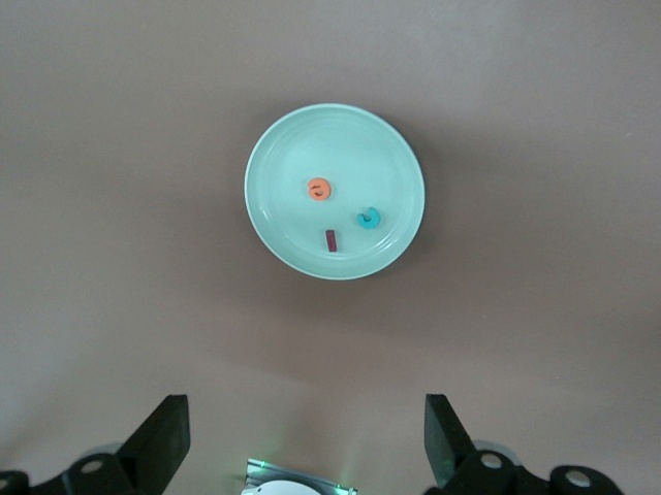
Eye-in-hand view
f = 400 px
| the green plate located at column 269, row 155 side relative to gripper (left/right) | left |
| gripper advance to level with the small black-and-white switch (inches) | no small black-and-white switch in view |
